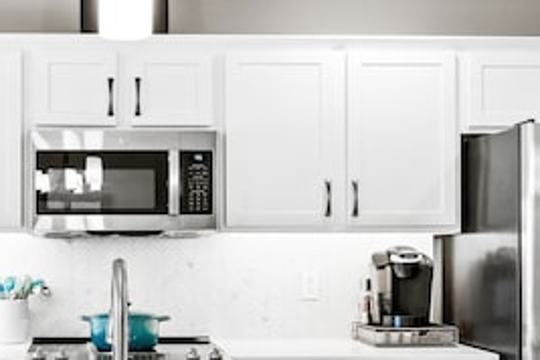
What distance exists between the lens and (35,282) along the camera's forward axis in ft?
12.8

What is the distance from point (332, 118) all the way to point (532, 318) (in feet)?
3.64

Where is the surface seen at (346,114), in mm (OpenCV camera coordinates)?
(305, -265, 3969)

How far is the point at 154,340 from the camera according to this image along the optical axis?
357 cm

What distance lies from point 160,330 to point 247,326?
1.28 ft

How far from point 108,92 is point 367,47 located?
1085mm

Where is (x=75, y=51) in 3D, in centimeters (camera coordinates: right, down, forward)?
(-79, -52, 378)

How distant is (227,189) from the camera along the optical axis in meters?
3.84

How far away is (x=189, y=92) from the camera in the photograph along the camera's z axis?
12.7ft

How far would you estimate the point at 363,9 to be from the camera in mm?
4302

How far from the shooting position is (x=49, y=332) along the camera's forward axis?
13.1 feet

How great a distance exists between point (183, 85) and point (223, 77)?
0.17m

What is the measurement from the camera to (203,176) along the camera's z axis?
3.78 metres

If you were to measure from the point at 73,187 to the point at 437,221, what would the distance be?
1503mm

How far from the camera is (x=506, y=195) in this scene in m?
3.71

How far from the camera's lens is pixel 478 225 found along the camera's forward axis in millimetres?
3955

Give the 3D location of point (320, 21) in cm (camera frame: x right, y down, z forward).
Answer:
(21, -69, 425)

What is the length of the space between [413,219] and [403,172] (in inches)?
7.7
